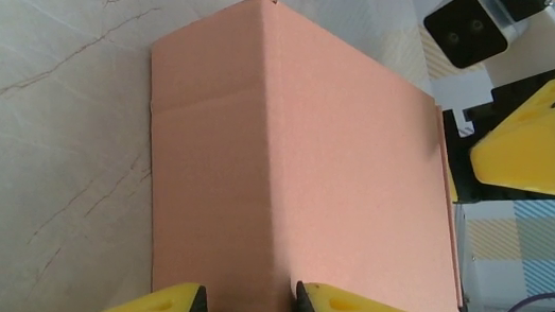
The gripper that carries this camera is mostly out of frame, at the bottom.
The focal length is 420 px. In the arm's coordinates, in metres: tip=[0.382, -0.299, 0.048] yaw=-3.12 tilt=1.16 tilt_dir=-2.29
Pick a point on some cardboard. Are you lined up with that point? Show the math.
Cardboard: pixel (298, 162)
Going straight down, the gripper lands at: (250, 305)
Error right in the picture ~ 0.006 m
Error up in the picture ~ 0.032 m
Picture right, in the arm's axes = (cos(yaw), sin(yaw)) = (cos(-3.12), sin(-3.12)) = (-1.000, -0.022)
Picture up, in the arm's axes = (-sin(yaw), cos(yaw)) = (0.022, -1.000)
Move = error right * picture right + error up * picture up = 0.006 * (-1.000, -0.022) + 0.032 * (0.022, -1.000) = (-0.005, -0.032) m
Goal = tip + move = (0.382, -0.299) + (-0.005, -0.032) = (0.377, -0.331) m
Distance to move = sqrt((-0.005)**2 + (-0.032)**2) = 0.032 m
Lined up (within 0.02 m)? 0.032 >= 0.02, so no
